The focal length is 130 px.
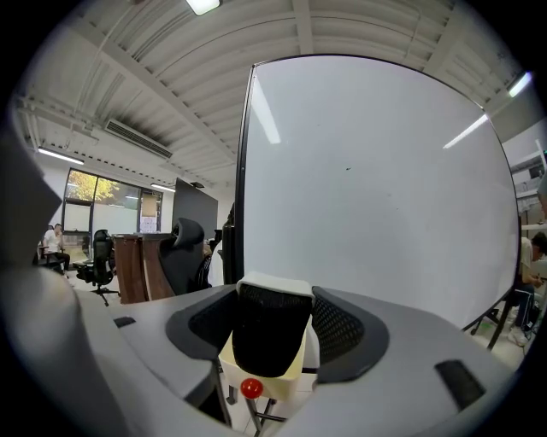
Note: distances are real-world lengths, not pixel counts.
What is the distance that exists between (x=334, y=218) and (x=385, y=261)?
121mm

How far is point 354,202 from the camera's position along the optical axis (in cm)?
19.9

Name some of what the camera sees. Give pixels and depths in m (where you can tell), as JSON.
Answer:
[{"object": "eraser", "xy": [267, 337], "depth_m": 0.082}, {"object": "box", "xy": [278, 381]}]

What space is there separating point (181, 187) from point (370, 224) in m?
1.439

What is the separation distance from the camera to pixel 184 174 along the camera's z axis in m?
2.404

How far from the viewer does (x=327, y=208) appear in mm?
210

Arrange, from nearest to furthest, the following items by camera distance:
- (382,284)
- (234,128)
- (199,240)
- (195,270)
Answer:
1. (382,284)
2. (195,270)
3. (199,240)
4. (234,128)

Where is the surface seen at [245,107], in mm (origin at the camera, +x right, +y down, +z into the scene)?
(-75, -292, 275)

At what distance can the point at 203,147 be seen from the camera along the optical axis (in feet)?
5.756

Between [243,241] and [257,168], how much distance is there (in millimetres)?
146

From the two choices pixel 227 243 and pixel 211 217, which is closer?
pixel 227 243

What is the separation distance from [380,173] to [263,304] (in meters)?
0.270

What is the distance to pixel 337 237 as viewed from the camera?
0.201m

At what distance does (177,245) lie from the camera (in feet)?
1.718

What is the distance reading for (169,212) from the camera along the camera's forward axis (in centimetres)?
268.2

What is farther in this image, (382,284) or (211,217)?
(211,217)

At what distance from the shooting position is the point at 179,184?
1.057m

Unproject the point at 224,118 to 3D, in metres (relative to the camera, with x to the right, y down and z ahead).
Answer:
(-0.628, -1.252, 1.327)
